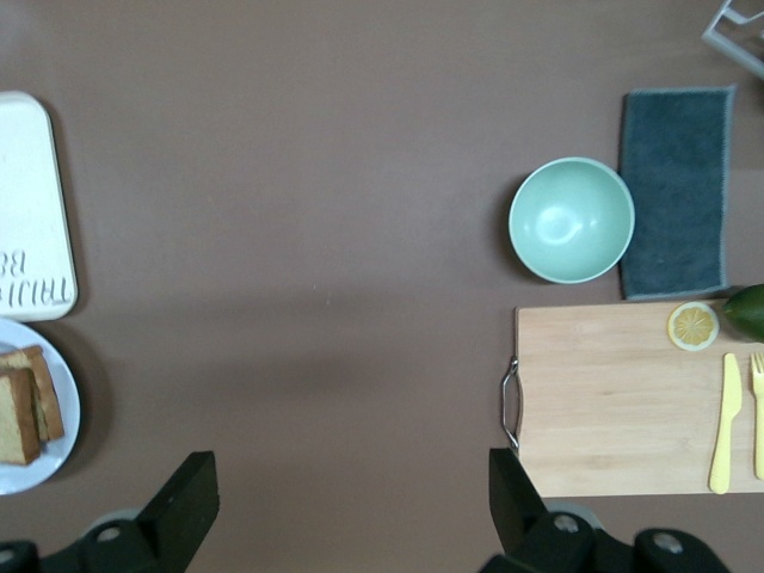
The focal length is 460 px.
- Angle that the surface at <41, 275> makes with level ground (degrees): 1°
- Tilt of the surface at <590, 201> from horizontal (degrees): 34°
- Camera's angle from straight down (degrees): 5°
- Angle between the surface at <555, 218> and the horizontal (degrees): 5°
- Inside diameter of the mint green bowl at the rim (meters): 0.124 m
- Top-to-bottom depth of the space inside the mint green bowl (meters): 0.038 m
